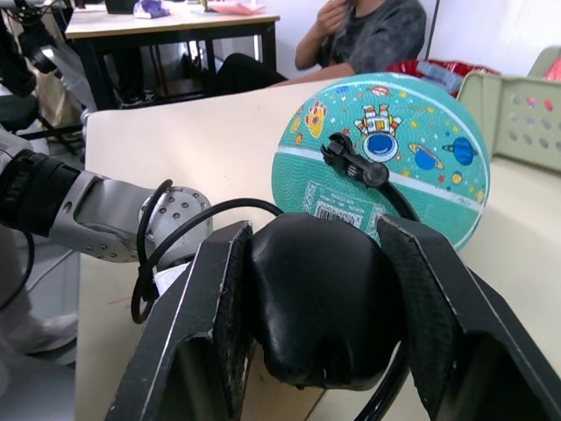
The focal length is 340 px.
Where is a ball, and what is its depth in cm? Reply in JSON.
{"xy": [400, 120], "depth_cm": 22.0}
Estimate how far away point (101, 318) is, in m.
0.264
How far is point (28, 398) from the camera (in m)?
0.329
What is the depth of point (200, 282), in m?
0.065
